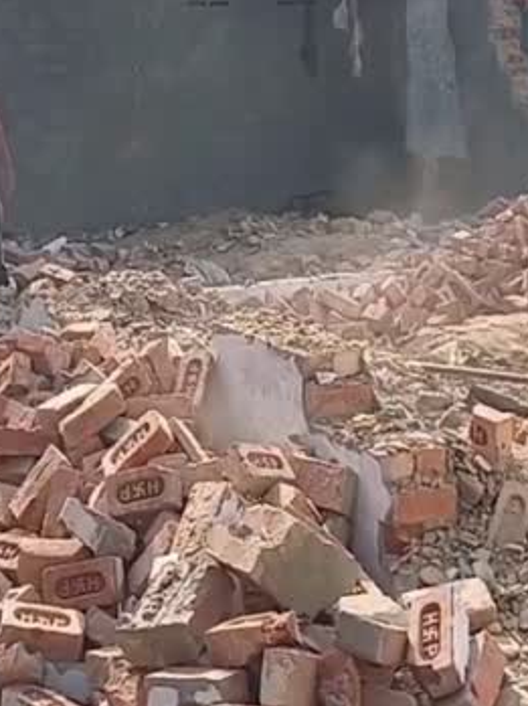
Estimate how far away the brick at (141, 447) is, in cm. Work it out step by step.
Edge pixels: (103, 476), (164, 416)
Actual size ≈ 24.4 cm
Size in pixels = √((164 − 103)² + (476 − 416)²) = 86 px
Focal length ≈ 1580 px
Distance = focal length × actual size / size in pixels = 1580 × 24.4 / 86 = 448.3 cm
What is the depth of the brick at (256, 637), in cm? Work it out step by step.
Edge pixels: (205, 651), (299, 627)
Actual size ≈ 20.7 cm
Size in pixels = √((299 − 205)² + (651 − 627)²) = 97 px
Distance = focal length × actual size / size in pixels = 1580 × 20.7 / 97 = 337.2 cm
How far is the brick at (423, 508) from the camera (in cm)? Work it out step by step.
Edge pixels: (387, 515), (457, 512)
Actual size ≈ 18.4 cm
Size in pixels = √((457 − 387)² + (515 − 512)²) = 70 px
Distance = focal length × actual size / size in pixels = 1580 × 18.4 / 70 = 415.3 cm
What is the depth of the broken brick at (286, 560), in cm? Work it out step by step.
Edge pixels: (223, 509), (341, 598)
Actual size ≈ 33.1 cm
Size in pixels = √((341 − 223)² + (598 − 509)²) = 148 px
Distance = focal length × actual size / size in pixels = 1580 × 33.1 / 148 = 353.4 cm
